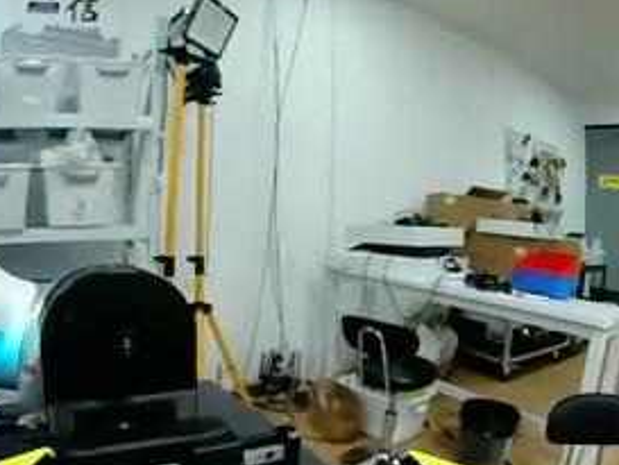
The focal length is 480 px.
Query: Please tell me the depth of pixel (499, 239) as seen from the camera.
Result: 273.8 cm.
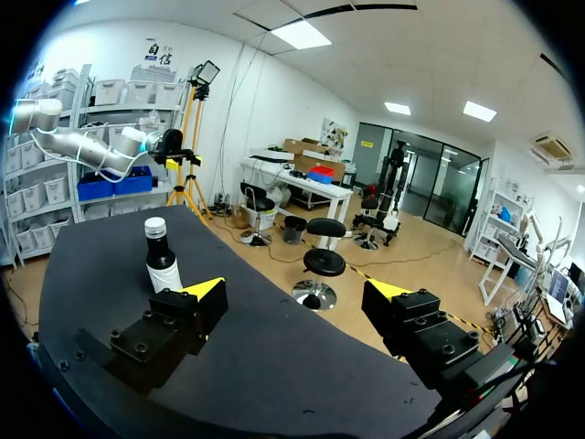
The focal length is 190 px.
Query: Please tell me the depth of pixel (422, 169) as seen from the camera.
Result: 404.5 cm.
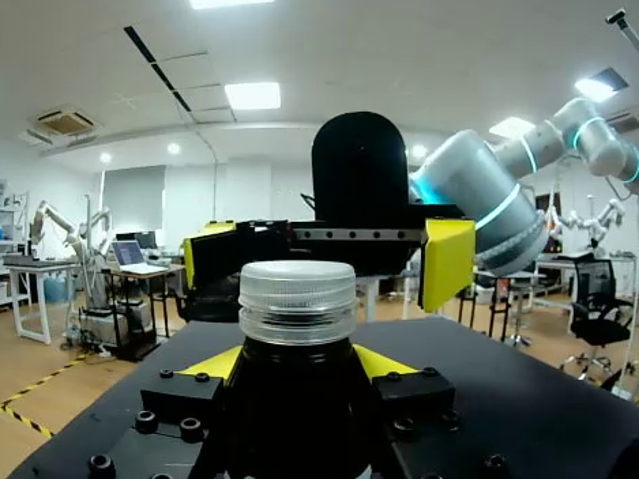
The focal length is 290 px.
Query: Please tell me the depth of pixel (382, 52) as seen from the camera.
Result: 208.6 cm.
